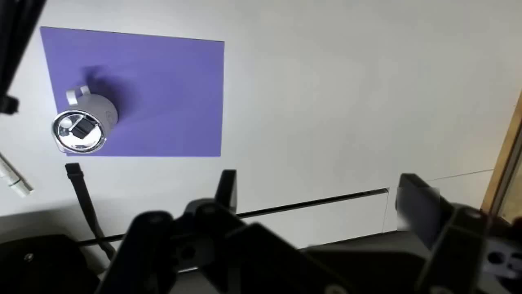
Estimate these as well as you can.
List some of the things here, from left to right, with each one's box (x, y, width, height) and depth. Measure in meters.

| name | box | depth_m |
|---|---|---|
| white marker | [0, 156, 31, 42] | 0.631 |
| purple paper sheet | [40, 27, 184, 129] | 0.619 |
| white mug | [52, 86, 66, 68] | 0.523 |
| black strap | [65, 163, 50, 97] | 0.665 |

